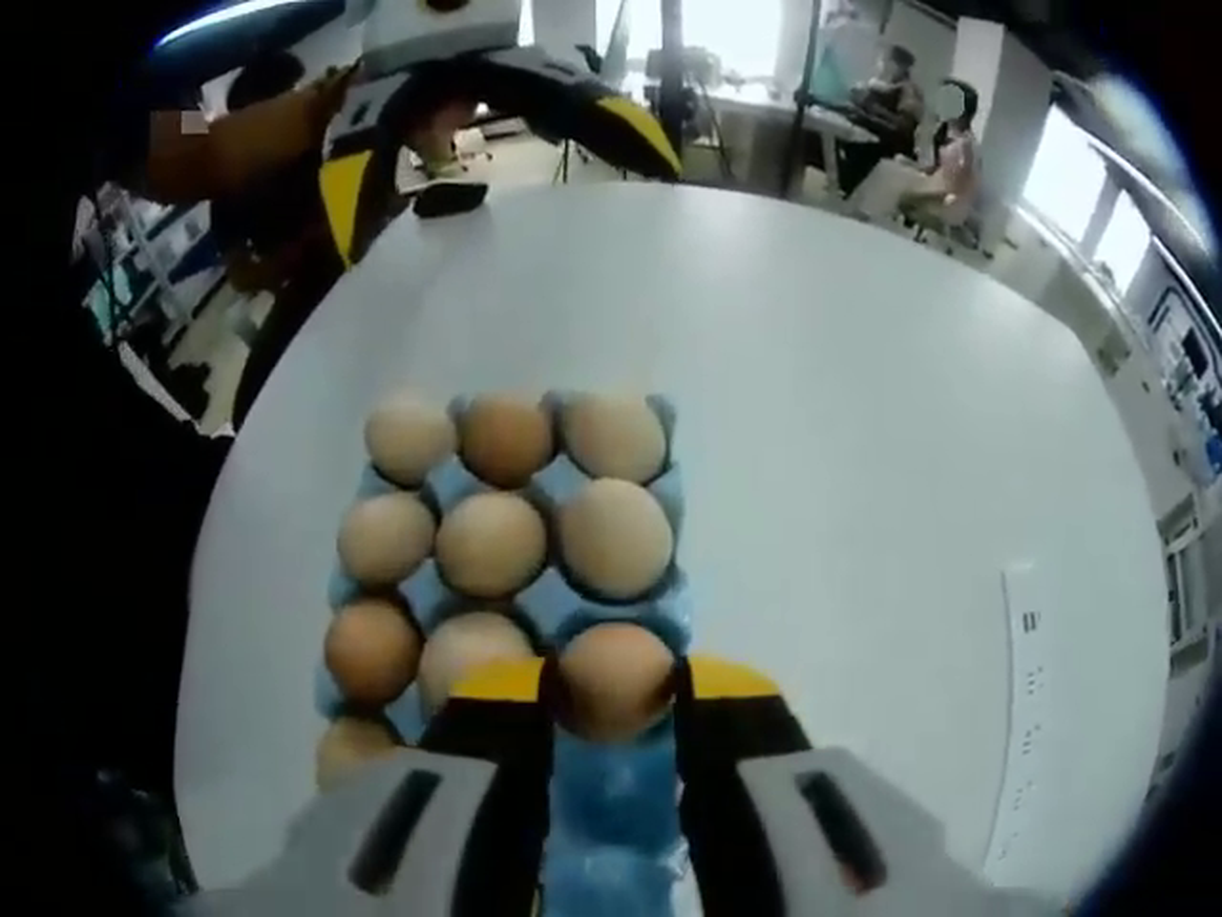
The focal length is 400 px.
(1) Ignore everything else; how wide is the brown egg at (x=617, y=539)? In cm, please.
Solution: 3.9 cm, roughly.
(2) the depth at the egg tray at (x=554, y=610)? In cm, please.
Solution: Estimated at 12.8 cm.
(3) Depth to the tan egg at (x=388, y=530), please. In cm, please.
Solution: That's 13.1 cm.
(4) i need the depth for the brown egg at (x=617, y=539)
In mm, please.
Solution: Roughly 130 mm.
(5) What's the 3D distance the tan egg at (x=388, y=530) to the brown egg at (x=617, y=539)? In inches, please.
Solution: Looks like 3.3 in.
